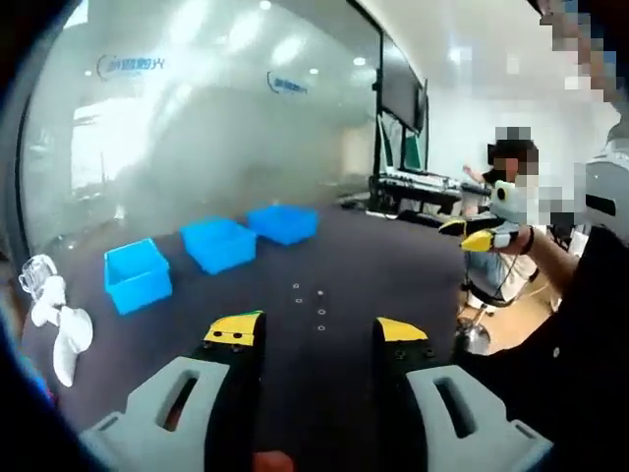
Please report the distance between the lens and point (311, 298).
Options: 0.3 m | 0.6 m
0.3 m
How far into the scene is point (347, 199), counting from the camera?
Options: 0.9 m | 2.0 m | 3.0 m | 1.3 m
1.3 m
Need to know the nearer one: point (325, 241) or point (427, 140).
Options: point (427, 140) | point (325, 241)
point (325, 241)
In the actual world, point (427, 140) is how far from point (465, 108)?
Options: 1.0 m | 0.5 m | 0.2 m
1.0 m
depth of point (443, 168)
Options: 3.1 m | 1.9 m
3.1 m
Pick the nearer of point (162, 333) and point (465, 108).
Options: point (162, 333) | point (465, 108)
point (162, 333)
What's the distance between point (347, 199) and point (311, 298)?
Options: 1.1 m | 2.0 m | 0.6 m
1.1 m
